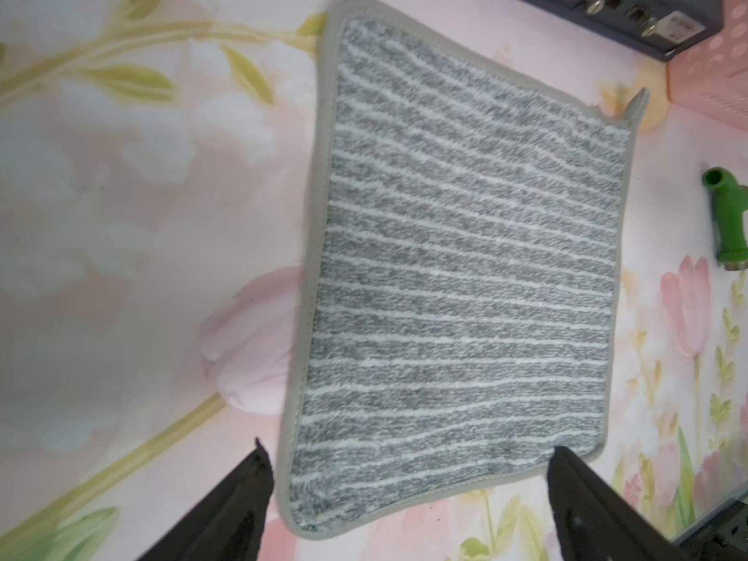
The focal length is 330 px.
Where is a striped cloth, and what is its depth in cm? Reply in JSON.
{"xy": [459, 334], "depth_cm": 20.2}
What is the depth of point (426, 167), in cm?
19.0
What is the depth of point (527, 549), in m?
0.23
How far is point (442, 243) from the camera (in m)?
0.20
